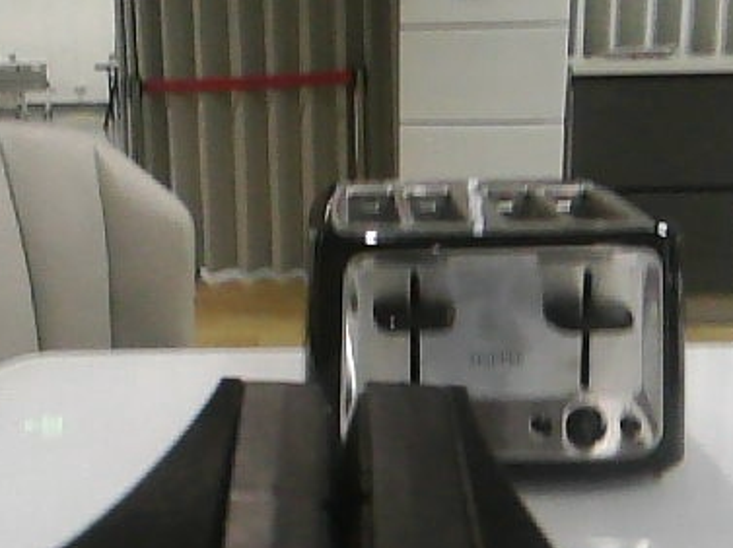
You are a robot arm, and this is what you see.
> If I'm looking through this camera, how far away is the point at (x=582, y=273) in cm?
It's about 63.1 cm away.
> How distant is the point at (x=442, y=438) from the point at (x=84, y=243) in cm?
~157.2 cm
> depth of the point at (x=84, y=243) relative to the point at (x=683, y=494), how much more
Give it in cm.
About 94.6 cm further away.
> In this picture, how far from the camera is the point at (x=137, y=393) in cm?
Somewhere near 83.5 cm.
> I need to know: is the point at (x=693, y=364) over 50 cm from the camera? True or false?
true
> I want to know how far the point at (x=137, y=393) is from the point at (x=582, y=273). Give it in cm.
Best guess: 41.2 cm.
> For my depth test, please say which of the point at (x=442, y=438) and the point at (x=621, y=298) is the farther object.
The point at (x=621, y=298) is further away.
